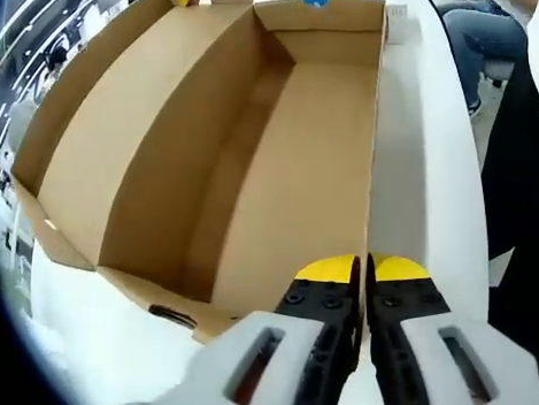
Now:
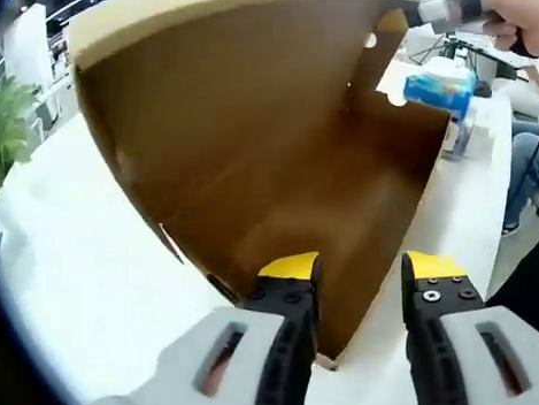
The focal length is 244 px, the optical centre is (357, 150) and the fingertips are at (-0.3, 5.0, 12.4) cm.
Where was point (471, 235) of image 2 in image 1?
[446, 127]
